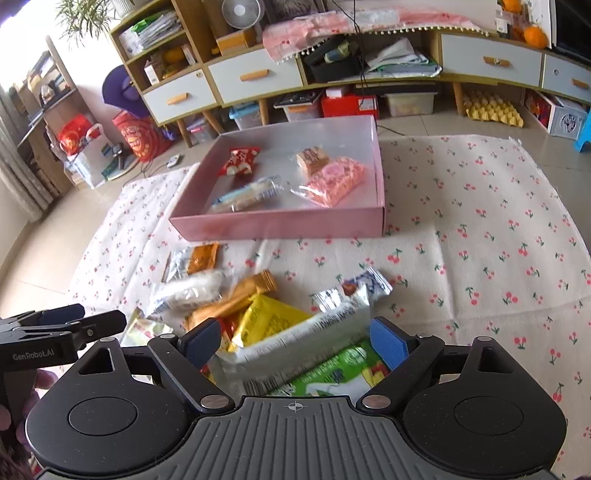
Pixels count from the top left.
Q1. Between the spot at (357,69) and the spot at (114,196), which is nearer the lens?
Options: the spot at (357,69) | the spot at (114,196)
A1. the spot at (357,69)

Q2. What's the 3D distance the spot at (240,92) to the spot at (521,270)?
Options: 776 cm | 116 cm | 218 cm | 411 cm
A2. 116 cm

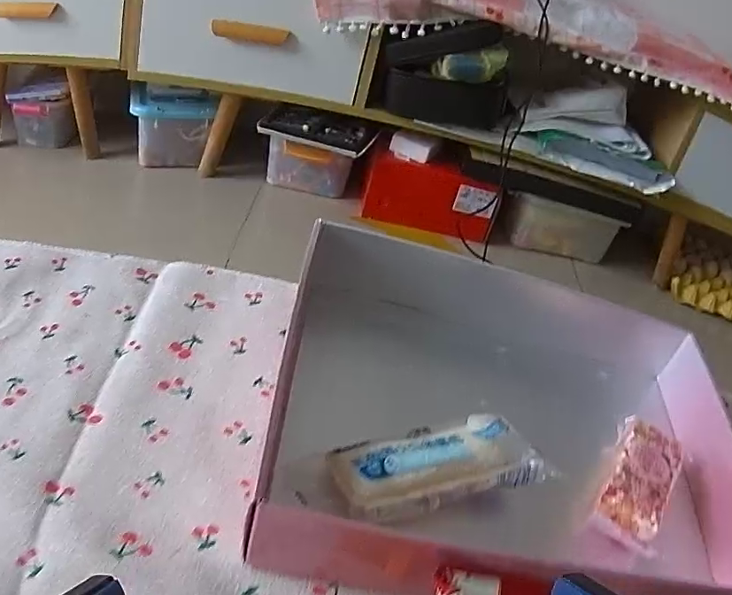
Q3. Between the spot at (530,78) and the spot at (510,573), which is nearer the lens?
Options: the spot at (510,573) | the spot at (530,78)
A3. the spot at (510,573)

Q4. What's the 3D distance the spot at (657,121) to the spot at (213,304)?
Options: 12 cm | 25 cm | 102 cm | 51 cm
A4. 102 cm

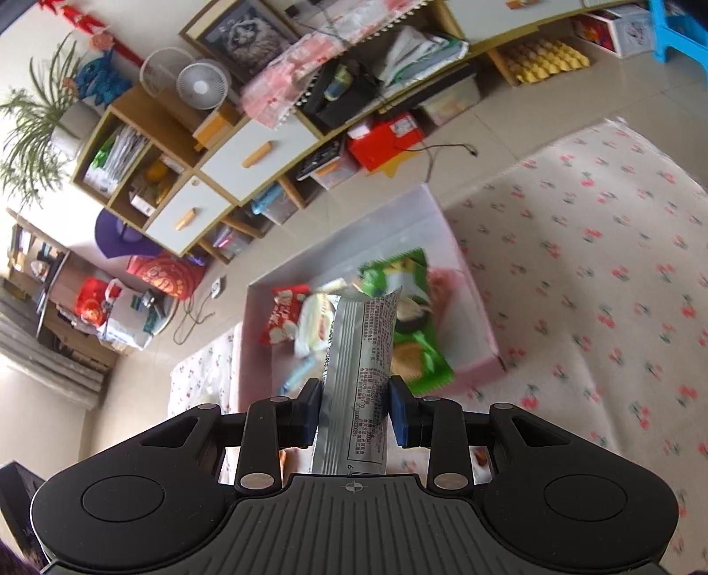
Q5. Between the spot at (192,201) and the spot at (531,450), which is nearer the lens?
Options: the spot at (192,201) | the spot at (531,450)
A5. the spot at (531,450)

Q6. What's the 3D distance the spot at (388,388) to the spot at (192,201)?
Options: 117 cm | 65 cm
A6. 117 cm

